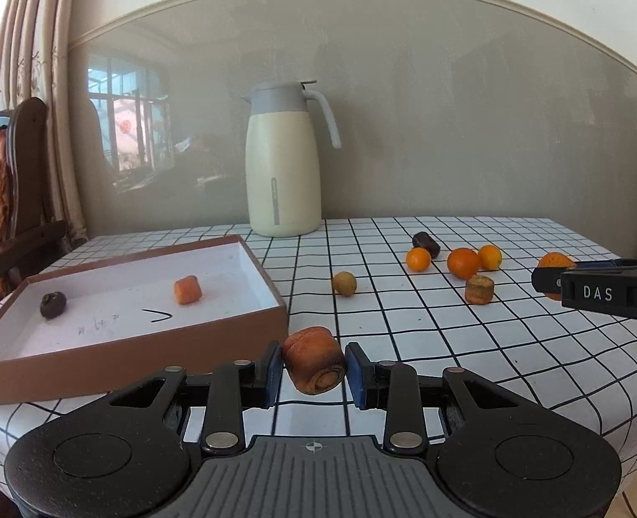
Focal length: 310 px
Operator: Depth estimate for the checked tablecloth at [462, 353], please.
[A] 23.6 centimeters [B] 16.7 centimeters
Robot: [A]
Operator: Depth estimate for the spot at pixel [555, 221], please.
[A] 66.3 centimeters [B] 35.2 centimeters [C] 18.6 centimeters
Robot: [A]
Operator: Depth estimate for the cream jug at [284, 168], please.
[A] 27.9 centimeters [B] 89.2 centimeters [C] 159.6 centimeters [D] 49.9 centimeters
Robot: [D]
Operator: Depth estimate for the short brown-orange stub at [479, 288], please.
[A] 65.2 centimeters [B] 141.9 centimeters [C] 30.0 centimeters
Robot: [C]
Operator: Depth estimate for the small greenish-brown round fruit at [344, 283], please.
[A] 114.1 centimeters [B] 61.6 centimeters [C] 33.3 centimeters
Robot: [C]
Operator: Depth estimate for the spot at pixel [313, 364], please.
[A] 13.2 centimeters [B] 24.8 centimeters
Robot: [A]
